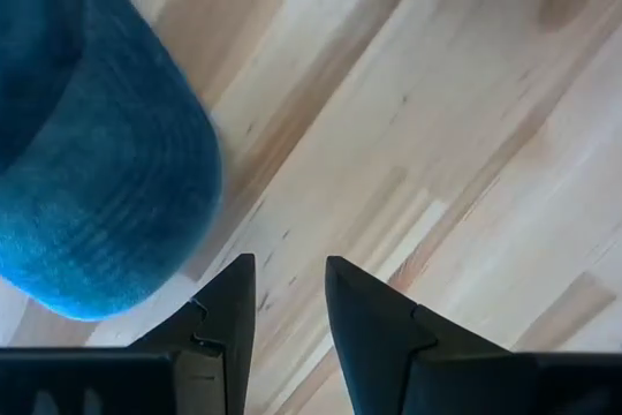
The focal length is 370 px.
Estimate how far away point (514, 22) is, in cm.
17.6
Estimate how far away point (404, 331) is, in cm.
6.5
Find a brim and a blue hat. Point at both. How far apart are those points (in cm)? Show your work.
Brim: at (84, 224), depth ≈ 14.4 cm
Blue hat: at (57, 168), depth ≈ 13.7 cm
Offset in the image plane ≈ 2.2 cm
Depth offset = 14.4 - 13.7 = 0.7 cm
Distance = √(offset in the image plane² + depth offset²) = √(2.2² + 0.7²) = 2.3 cm
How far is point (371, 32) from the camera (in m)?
0.175
